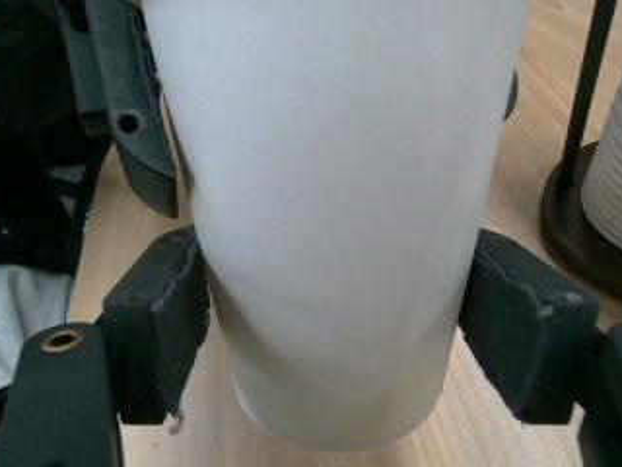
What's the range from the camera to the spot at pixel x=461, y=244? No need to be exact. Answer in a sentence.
I'd say 0.07 m.

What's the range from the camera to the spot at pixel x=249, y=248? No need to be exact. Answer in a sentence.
I'd say 0.07 m.

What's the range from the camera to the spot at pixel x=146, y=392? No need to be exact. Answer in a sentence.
I'd say 0.07 m.

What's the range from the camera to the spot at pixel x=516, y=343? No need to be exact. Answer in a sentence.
I'd say 0.07 m.

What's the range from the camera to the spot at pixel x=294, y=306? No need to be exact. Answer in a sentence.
I'd say 0.07 m.

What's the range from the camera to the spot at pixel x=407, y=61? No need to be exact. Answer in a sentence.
I'd say 0.05 m.

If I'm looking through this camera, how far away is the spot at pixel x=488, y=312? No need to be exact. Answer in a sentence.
That's 0.08 m.

